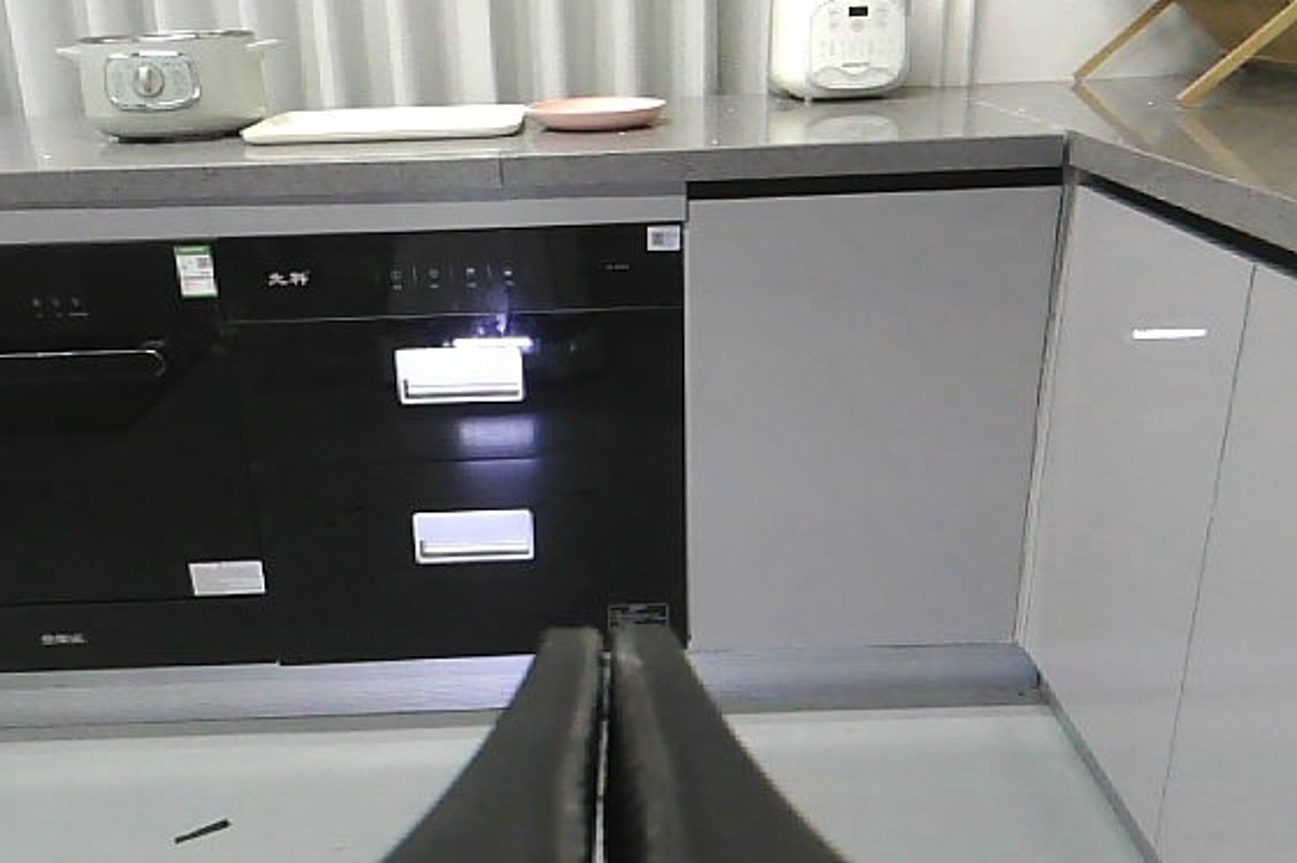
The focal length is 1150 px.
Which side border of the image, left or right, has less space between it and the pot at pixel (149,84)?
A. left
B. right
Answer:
A
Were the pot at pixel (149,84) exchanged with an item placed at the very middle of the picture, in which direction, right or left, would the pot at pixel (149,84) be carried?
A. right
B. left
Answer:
A
